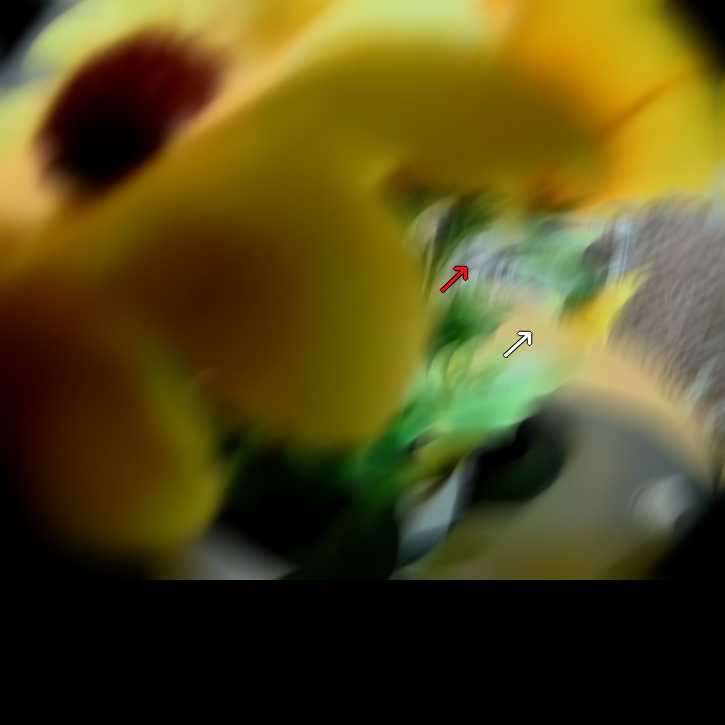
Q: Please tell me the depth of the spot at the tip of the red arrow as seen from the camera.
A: ~91.2 in
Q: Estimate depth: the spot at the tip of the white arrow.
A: ~12.4 in
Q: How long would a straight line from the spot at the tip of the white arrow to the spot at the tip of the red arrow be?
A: ~90.3 in
